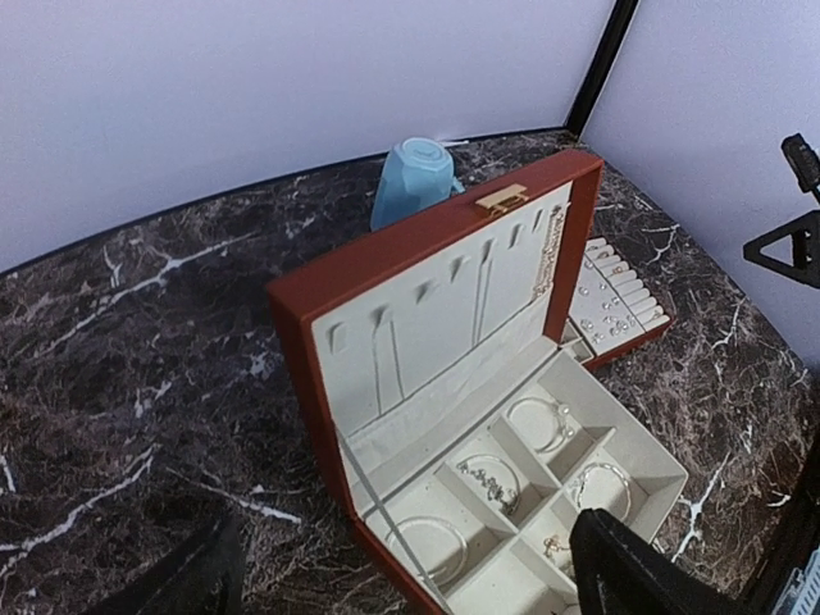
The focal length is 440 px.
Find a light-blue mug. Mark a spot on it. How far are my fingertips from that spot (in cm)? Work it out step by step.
Where the fingertips would meet: at (409, 542), depth ≈ 9.2 cm
Light-blue mug: at (417, 180), depth ≈ 42.1 cm
Forward = object depth - fingertip depth = 42.1 - 9.2 = 32.9 cm
Right of the fingertips ≈ 1.5 cm
Down from the fingertips ≈ -18.1 cm
Distance = √(forward² + right² + down²) = √(32.9² + 1.5² + (-18.1)²) = 37.6 cm
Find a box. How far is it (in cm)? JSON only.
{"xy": [465, 438], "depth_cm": 30.0}
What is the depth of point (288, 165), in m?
0.561
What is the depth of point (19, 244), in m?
0.389
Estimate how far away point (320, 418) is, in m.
0.185
